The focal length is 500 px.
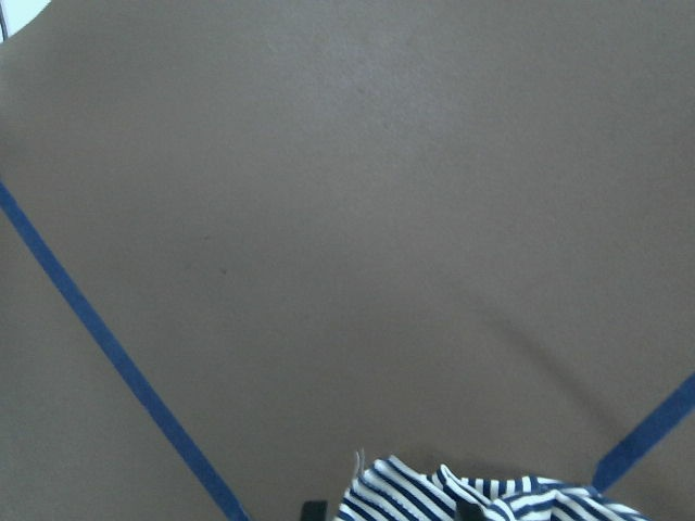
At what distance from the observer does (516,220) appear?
231 millimetres

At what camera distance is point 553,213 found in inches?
9.00

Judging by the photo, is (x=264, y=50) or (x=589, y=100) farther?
(x=264, y=50)

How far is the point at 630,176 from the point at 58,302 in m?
0.298

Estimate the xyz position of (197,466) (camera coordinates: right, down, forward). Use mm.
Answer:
(-74, 101, 244)

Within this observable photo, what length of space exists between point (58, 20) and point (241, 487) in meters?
0.300

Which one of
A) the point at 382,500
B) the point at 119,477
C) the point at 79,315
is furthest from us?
the point at 79,315

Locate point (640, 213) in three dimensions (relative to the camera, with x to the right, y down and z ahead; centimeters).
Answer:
(12.8, -2.0, 22.1)

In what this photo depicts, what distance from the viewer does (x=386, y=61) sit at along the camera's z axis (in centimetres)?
25.9

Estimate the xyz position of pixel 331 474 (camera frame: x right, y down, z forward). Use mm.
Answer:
(-8, 99, 231)

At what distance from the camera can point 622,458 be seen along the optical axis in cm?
20.6

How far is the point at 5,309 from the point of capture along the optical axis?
0.284 m

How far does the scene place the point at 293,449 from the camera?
0.236 metres

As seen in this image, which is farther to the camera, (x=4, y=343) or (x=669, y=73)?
(x=4, y=343)

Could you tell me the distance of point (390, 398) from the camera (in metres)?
0.230

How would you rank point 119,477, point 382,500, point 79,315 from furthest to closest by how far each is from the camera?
point 79,315, point 119,477, point 382,500

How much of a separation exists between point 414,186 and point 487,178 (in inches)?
1.35

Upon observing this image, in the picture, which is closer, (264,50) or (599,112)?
(599,112)

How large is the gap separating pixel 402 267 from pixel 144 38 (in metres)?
0.207

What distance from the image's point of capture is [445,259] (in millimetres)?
234

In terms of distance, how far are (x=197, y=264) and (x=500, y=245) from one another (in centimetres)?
15.2

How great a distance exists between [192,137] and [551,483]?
0.244 meters

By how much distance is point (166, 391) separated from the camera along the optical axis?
0.833ft
